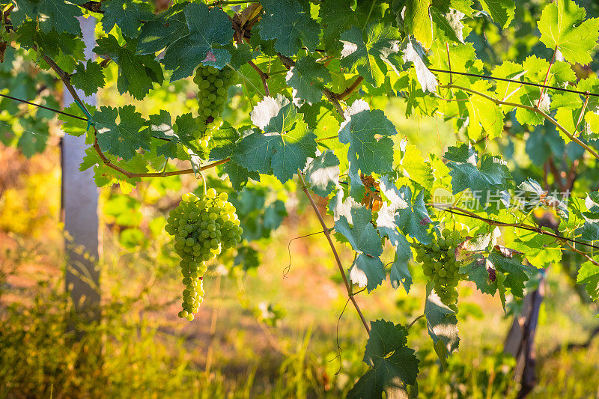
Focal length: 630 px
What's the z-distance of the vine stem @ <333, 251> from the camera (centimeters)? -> 87.3
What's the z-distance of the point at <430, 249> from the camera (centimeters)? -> 89.7
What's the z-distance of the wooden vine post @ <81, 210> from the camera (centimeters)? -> 170.1
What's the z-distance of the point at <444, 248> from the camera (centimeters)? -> 89.3
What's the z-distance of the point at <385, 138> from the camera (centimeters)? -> 82.7
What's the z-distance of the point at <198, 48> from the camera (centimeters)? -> 77.6
